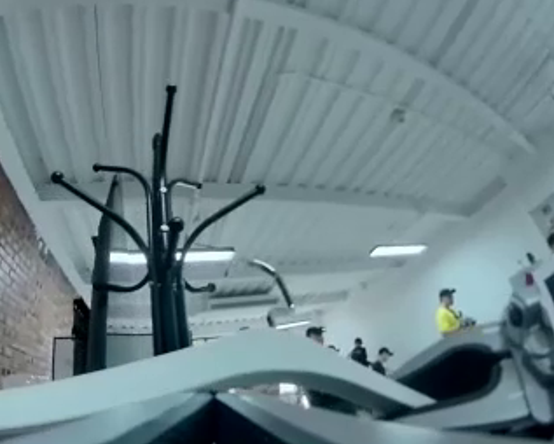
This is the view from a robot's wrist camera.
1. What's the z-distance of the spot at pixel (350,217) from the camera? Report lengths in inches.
It's roughly 136.5 in from the lens.
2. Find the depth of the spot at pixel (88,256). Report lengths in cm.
Maybe 250.7 cm.
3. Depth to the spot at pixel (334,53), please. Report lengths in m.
I'd say 1.680 m.
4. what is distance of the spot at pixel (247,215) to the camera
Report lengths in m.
Looks like 2.833 m.
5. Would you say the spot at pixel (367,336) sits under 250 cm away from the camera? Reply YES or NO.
NO
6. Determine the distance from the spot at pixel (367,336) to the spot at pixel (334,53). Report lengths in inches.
Somewhere around 198.9 in.
